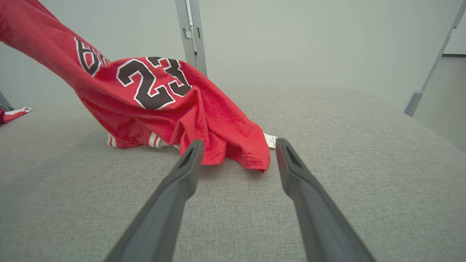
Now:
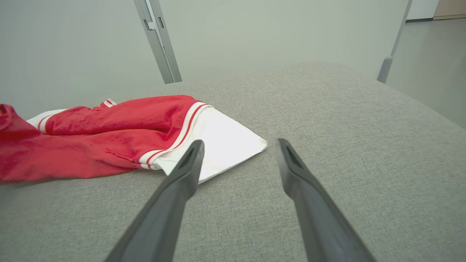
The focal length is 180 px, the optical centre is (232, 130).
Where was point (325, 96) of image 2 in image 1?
[358, 127]
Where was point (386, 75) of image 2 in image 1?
[414, 108]
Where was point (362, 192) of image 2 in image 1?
[395, 234]
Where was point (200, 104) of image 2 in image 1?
moved
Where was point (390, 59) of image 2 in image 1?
[420, 94]
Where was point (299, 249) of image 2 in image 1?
out of view
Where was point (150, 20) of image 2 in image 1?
[189, 29]
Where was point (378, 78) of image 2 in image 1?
[405, 111]
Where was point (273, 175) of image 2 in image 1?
hidden
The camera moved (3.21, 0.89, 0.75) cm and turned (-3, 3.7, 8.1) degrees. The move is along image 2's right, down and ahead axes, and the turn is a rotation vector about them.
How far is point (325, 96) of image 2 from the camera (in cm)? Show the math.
Same point in image 1: (358, 127)
Lens distortion: small
Corrected for the turn = (358, 127) rotated by (3, -3.7, -8.1) degrees = (340, 102)
Shift in x = 340 - 325 = 15 px
Pixels from centre = 340 - 232 = 108 px
Depth = (focal length × move right - pixels from centre × move ahead) / shift = (180 × 3.21 - 108 × 0.75) / 15 = (577.8 - 81) / 15 = 496.8 / 15 = 33.1 cm
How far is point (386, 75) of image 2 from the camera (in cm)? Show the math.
Same point in image 1: (414, 108)
Lens distortion: too large to triangulate
Depth by eye ≈ 84.8 cm
